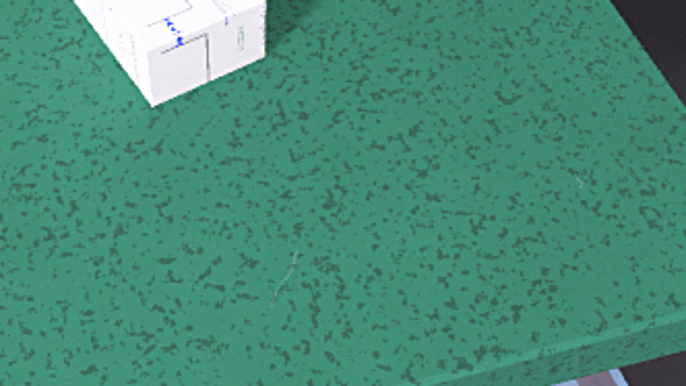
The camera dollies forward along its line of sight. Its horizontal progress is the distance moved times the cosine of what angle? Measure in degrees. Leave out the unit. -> 53
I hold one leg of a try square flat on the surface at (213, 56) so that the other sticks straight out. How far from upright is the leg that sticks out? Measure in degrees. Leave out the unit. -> 90
